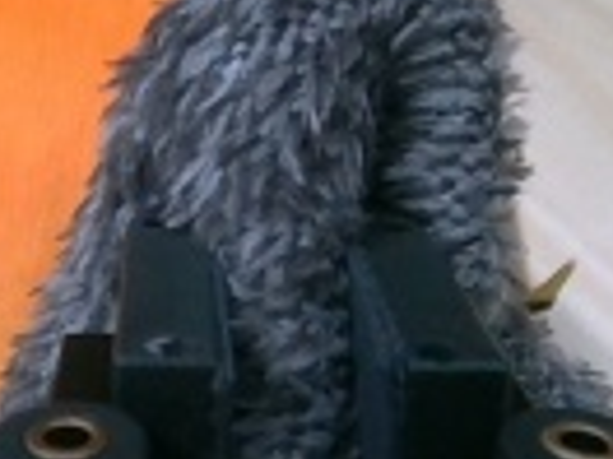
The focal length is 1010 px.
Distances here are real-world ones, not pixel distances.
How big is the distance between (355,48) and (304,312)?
26 mm

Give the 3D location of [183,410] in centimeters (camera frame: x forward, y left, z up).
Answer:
(7.2, 0.9, -1.3)

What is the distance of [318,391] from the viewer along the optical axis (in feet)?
0.281

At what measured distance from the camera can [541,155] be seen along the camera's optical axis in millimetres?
256

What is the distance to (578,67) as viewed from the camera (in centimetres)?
27.4

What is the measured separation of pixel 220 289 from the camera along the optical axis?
0.084 meters

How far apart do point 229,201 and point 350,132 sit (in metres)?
0.013

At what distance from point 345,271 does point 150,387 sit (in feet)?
0.082

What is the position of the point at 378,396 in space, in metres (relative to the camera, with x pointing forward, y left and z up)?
(0.077, -0.005, -0.012)

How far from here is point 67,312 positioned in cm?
9.4

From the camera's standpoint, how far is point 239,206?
89 mm

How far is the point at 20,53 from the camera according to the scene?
141mm

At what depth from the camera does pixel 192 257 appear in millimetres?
86

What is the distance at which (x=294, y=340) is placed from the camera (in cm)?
8.7

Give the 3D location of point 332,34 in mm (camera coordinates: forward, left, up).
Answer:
(95, -2, 18)
